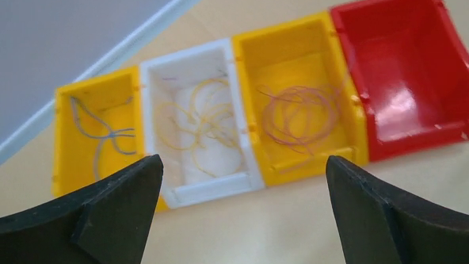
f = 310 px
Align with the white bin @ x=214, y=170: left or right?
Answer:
left
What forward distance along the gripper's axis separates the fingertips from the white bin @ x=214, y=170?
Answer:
13.0 cm
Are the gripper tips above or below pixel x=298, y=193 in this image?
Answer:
above
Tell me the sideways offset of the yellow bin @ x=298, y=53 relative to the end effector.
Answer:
6.4 cm to the right
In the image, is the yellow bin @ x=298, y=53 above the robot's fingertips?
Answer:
yes
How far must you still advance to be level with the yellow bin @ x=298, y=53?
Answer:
26.0 cm
